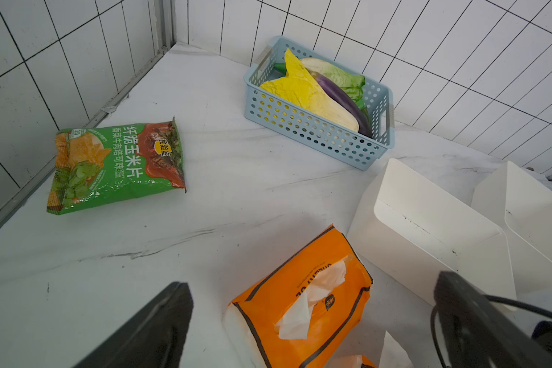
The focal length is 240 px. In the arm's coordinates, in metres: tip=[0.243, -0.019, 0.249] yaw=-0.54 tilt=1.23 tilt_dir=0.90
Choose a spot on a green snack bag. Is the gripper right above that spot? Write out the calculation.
Green snack bag: pixel (116, 163)
Going straight down, the gripper lands at: (222, 352)
Gap right in the image ~ -0.169 m
Gap up in the image ~ 0.169 m
Image right, in the arm's axes = (cos(yaw), sin(yaw)) = (cos(-0.54), sin(-0.54)) = (0.858, -0.514)
Image up, in the arm's axes = (-sin(yaw), cos(yaw)) = (0.514, 0.858)
Move = gap right * image right + gap up * image up = -0.169 * (0.858, -0.514) + 0.169 * (0.514, 0.858) = (-0.058, 0.232) m
New position = tip + move = (0.243, -0.019) + (-0.058, 0.232) = (0.185, 0.213) m
Length of the move = sqrt((-0.058)**2 + 0.232**2) = 0.239 m
Lined up (within 0.02 m)? 0.239 >= 0.02, so no
